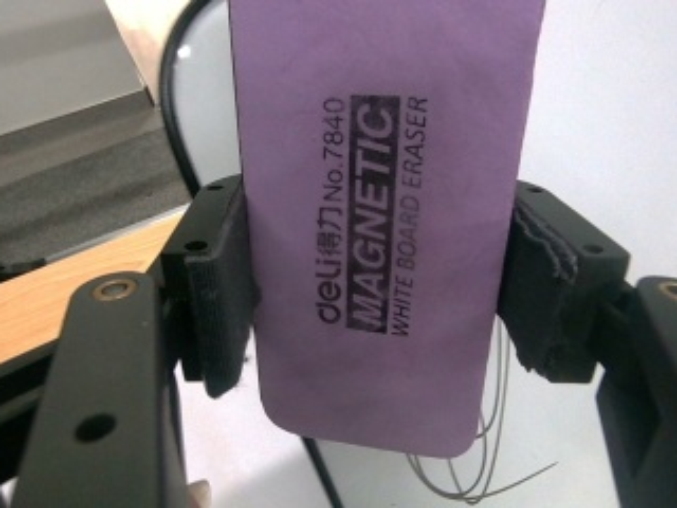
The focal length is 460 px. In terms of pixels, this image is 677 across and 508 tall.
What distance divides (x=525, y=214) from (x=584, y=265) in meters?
0.020

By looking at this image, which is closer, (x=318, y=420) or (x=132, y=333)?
(x=132, y=333)

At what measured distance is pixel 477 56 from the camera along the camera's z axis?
80mm

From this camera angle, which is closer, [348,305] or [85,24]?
[348,305]

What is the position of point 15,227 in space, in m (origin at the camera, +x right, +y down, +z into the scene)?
(-0.880, -0.072, 1.248)

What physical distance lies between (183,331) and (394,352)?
0.047 metres

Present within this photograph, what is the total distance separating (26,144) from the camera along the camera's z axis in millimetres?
1427

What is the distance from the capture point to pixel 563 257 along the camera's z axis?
0.263 feet

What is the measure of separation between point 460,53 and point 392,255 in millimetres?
40

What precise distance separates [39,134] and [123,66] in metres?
0.354

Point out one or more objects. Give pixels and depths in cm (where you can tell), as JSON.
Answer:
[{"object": "whiteboard", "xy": [665, 128]}, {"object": "scribbles", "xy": [489, 466], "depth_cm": 16.4}, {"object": "eraser", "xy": [383, 223], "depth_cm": 9.3}]

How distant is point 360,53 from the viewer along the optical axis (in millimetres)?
83

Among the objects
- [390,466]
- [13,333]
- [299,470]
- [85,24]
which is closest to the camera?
[390,466]

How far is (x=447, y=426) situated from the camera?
108 mm

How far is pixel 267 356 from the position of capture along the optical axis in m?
0.109

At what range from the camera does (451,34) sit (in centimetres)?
8.0

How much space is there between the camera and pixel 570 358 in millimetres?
84

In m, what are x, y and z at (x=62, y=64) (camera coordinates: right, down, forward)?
(-0.802, -0.551, 1.328)
